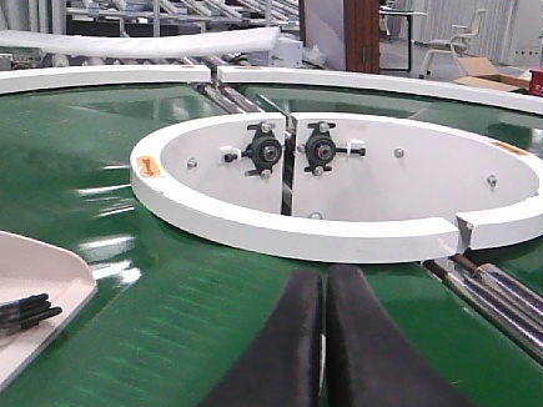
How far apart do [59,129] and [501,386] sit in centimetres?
88.0

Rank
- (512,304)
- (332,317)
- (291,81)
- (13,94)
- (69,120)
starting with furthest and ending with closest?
(291,81) → (13,94) → (69,120) → (512,304) → (332,317)

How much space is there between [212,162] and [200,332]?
1.827 ft

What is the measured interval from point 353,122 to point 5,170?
0.613 m

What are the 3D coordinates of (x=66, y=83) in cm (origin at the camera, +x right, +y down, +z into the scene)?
(-45.9, -27.4, 142.4)

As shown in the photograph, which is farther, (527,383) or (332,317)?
(527,383)

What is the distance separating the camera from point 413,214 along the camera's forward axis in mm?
1161

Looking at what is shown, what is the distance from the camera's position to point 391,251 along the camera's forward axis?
0.667 metres

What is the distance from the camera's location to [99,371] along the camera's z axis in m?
0.495

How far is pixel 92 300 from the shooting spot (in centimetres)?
59.0

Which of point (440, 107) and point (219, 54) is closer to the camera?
point (440, 107)

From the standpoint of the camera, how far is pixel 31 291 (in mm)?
597

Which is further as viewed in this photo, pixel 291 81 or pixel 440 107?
pixel 291 81

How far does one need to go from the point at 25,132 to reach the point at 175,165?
0.997 ft

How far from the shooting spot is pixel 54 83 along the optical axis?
1.406 meters

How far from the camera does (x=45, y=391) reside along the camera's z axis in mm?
473

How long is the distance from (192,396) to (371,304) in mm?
399

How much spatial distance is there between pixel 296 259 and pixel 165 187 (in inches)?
7.68

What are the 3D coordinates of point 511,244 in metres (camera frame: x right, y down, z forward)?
(0.292, 0.050, 0.739)

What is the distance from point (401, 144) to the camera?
1170 mm

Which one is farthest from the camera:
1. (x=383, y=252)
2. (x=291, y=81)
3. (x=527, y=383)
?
(x=291, y=81)

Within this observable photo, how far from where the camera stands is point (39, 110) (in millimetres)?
1232

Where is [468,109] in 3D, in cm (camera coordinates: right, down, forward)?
(50.4, -24.0, 153.0)
